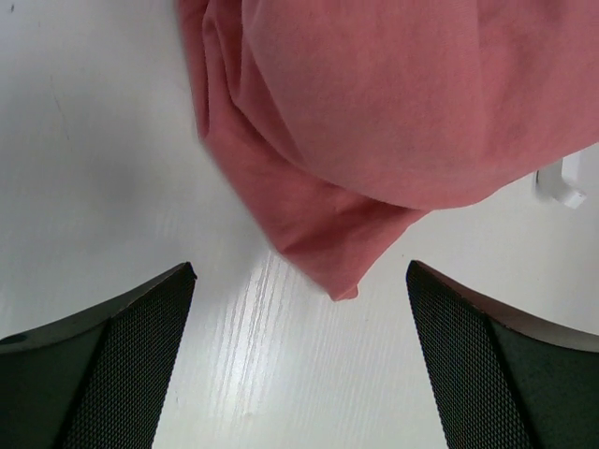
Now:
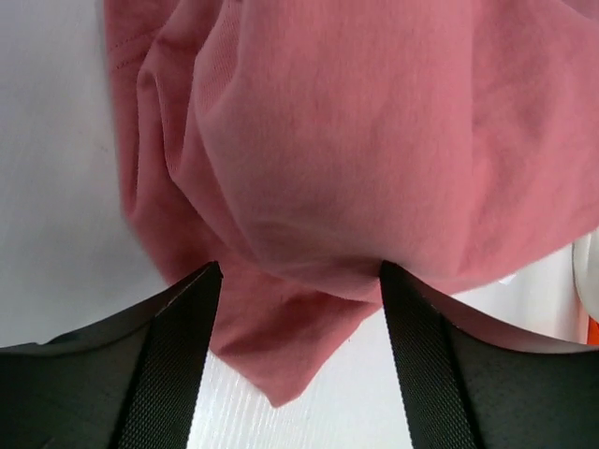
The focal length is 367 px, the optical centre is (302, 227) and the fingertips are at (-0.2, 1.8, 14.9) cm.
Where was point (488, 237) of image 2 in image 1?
[511, 123]
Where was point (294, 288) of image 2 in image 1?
[344, 201]
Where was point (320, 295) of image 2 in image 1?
[367, 204]
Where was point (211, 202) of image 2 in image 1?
[266, 118]
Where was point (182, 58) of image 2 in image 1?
[233, 5]
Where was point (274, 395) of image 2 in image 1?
[332, 287]
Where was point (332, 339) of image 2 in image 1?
[382, 239]
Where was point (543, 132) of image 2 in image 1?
[563, 13]
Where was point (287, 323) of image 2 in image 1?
[340, 227]
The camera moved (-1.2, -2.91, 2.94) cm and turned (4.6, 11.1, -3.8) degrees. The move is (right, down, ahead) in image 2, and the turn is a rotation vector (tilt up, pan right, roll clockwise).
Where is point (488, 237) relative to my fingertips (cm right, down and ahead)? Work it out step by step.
In image 1: (511, 123)
Lens distortion: small
Corrected for the turn = (511, 123) rotated by (-4.6, -11.1, 3.8) degrees = (427, 172)
Shift in y = 172 - 237 = -65 px
Pixels from centre = 172 - 227 = -55 px
Depth = (focal length * move down - pixels from centre * move ahead) / shift = (367 * (-2.91) - (-55) * 2.94) / (-65) = (-1067.97 - (-161.7)) / (-65) = -906.27 / (-65) = 13.9 cm
Right of the camera = (x - centre x) * depth / focal length = (488 - 302) * 13.9 / 367 = 7.0 cm
Down from the camera = (y - centre y) * depth / focal length = (237 - 227) * 13.9 / 367 = 0.4 cm
From the fingertips = (right, down, depth) - fingertips = (7.0, 0.4, 13.9) - (-0.2, 1.8, 14.9) = (7.2, -1.4, -1.0) cm
Would the fingertips close on that exact spot? no
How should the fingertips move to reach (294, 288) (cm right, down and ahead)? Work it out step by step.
In image 1: (344, 201)
Lens distortion: small
Corrected for the turn = (344, 201) rotated by (-4.6, -11.1, 3.8) degrees = (273, 231)
Shift in y = 231 - 288 = -57 px
Pixels from centre = 231 - 227 = 4 px
Depth = (focal length * move down - pixels from centre * move ahead) / shift = (367 * (-2.91) - 4 * 2.94) / (-57) = (-1067.97 - 11.76) / (-57) = -1079.73 / (-57) = 18.9 cm
Right of the camera = (x - centre x) * depth / focal length = (294 - 302) * 18.9 / 367 = -0.4 cm
Down from the camera = (y - centre y) * depth / focal length = (288 - 227) * 18.9 / 367 = 3.1 cm
From the fingertips = (right, down, depth) - fingertips = (-0.4, 3.1, 18.9) - (-0.2, 1.8, 14.9) = (-0.2, 1.3, 4.0) cm
Would the fingertips close on that exact spot? no
